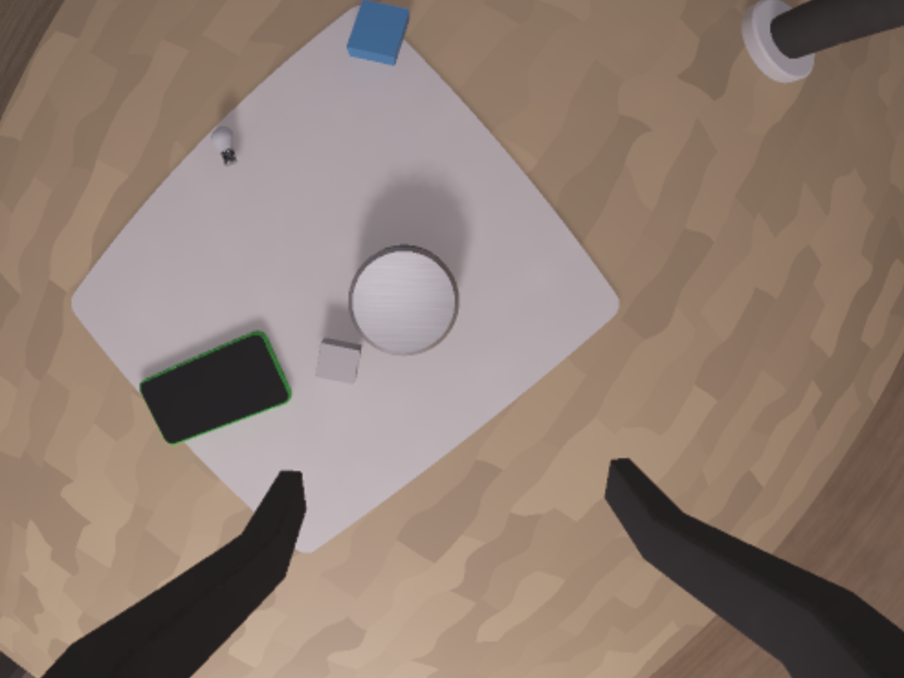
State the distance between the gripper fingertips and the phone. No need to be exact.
36 cm
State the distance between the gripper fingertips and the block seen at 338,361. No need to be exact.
30 cm
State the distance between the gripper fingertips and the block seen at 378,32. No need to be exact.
36 cm
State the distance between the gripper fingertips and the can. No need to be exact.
28 cm
